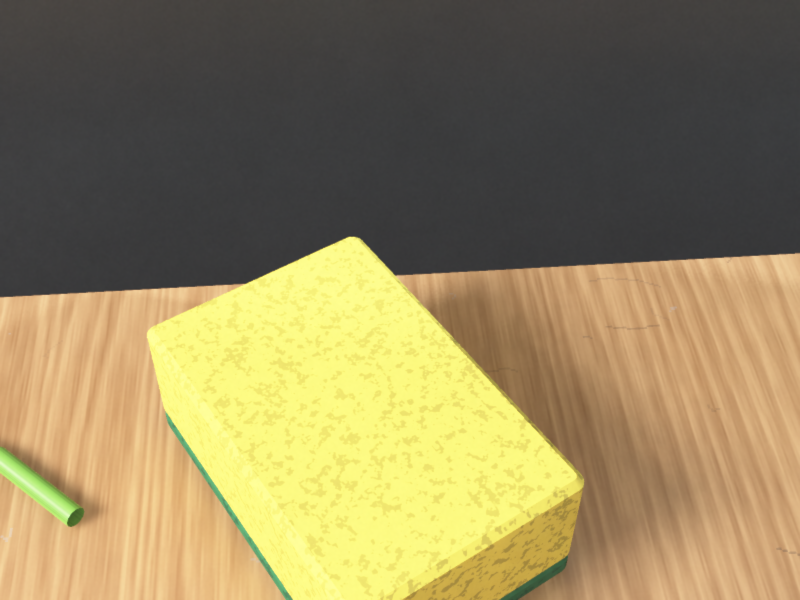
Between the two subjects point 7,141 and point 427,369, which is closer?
point 427,369

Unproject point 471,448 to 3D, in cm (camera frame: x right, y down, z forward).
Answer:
(1.7, 3.6, 27.6)

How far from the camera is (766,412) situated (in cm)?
33.5

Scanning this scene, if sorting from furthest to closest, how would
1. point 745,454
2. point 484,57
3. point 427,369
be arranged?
point 484,57 > point 745,454 > point 427,369

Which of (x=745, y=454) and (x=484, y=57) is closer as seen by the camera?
(x=745, y=454)

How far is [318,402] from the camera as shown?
285 mm

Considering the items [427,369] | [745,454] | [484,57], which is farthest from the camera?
[484,57]

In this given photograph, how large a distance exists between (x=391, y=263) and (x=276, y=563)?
22.6 centimetres

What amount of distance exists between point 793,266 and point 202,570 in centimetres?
21.2

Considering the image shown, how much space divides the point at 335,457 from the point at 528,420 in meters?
0.048

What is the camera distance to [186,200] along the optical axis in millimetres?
457

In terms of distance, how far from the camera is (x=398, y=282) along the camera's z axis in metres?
0.314

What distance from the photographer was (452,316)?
360mm

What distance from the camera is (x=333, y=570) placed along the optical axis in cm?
25.4

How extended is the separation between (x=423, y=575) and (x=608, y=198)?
25.7 centimetres

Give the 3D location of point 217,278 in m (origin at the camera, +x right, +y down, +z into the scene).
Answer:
(-0.078, -0.009, 0.490)

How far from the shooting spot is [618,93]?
1.429ft

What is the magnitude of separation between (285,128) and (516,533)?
21.8 centimetres

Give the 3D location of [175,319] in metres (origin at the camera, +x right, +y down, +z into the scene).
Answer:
(-0.059, 0.005, 0.304)

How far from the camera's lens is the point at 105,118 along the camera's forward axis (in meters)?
0.424

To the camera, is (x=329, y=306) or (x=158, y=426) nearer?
(x=329, y=306)

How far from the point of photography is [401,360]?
295 mm

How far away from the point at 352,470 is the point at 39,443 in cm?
10.6
